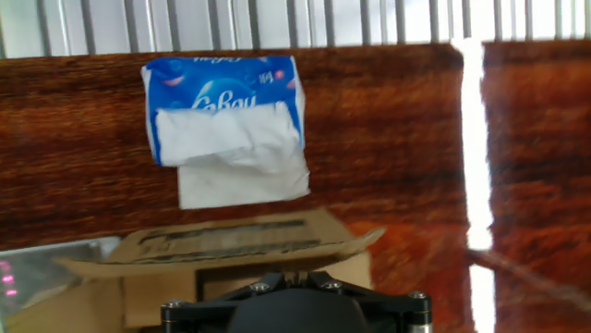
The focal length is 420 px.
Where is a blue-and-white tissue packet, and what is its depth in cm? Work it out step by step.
Pixel: (224, 102)
Endpoints: (147, 136), (303, 123)
Size in pixels = √((303 - 147)² + (136 - 123)²) = 157 px
Real size ≈ 14.6 cm
Depth = focal length · real size / size in pixels = 420 · 14.6 / 157 = 39.1 cm
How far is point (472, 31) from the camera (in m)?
0.479
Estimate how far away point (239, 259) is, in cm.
28.1
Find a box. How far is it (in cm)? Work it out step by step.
Pixel: (187, 263)
Endpoints: (50, 297), (381, 235)
Size in pixels = √((381 - 50)² + (297 - 235)²) = 337 px
Real size ≈ 22.9 cm
Depth = focal length · real size / size in pixels = 420 · 22.9 / 337 = 28.5 cm
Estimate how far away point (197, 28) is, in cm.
42.5
